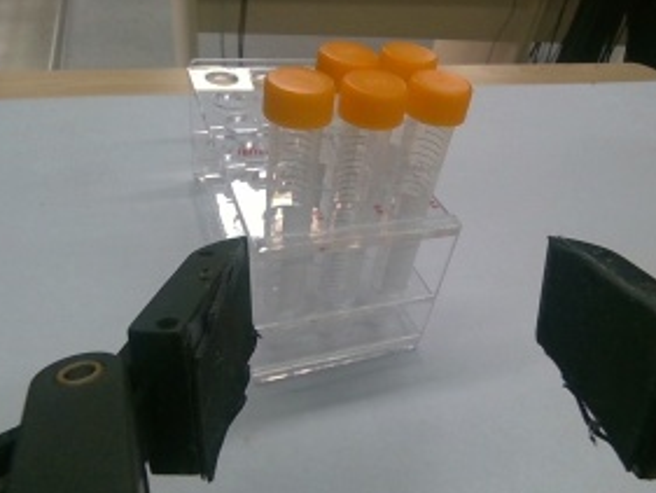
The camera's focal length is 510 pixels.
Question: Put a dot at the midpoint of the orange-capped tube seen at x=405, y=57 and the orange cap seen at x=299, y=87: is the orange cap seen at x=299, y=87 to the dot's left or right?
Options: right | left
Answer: left

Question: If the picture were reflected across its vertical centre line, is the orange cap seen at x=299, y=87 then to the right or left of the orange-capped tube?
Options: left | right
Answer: right

